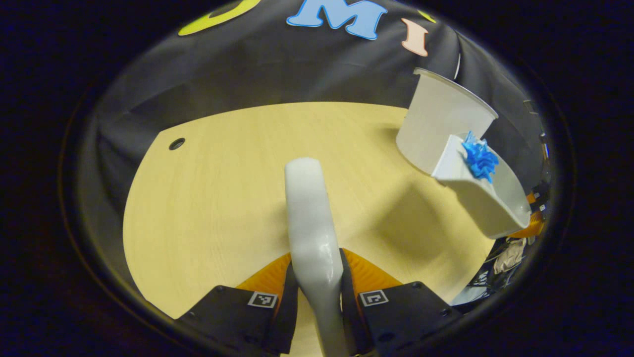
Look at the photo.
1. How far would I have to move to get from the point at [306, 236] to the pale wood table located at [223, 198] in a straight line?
226 mm.
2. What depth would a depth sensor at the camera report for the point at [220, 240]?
215 mm.
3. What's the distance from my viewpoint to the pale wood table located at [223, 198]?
261 mm.
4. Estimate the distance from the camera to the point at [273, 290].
72 mm.
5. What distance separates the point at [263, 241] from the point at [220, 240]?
80 mm.
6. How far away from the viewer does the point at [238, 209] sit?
252 mm.
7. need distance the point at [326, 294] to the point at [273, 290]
40 mm.
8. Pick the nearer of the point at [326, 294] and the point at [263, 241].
The point at [326, 294].
